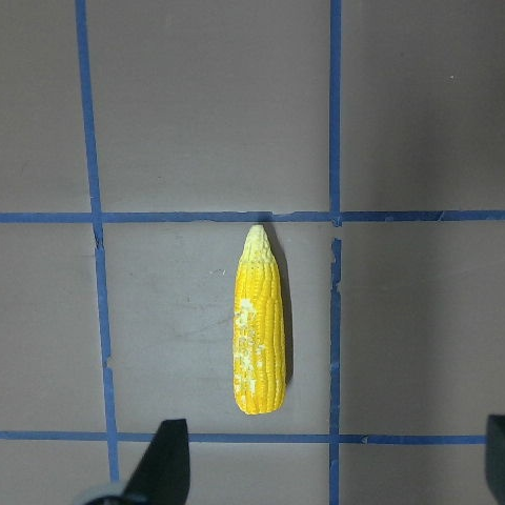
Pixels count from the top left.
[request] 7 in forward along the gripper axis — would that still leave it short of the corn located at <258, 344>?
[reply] yes
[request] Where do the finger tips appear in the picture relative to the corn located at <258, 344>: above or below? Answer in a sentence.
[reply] In the picture, the finger tips are below the corn located at <258, 344>.
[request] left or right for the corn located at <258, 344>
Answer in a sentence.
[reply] With the gripper as reference, the corn located at <258, 344> sits to the left.
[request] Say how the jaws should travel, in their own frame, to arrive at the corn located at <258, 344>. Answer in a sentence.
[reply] The gripper should go 1.9 in to the left, 2.4 in down and 11.4 in forward.
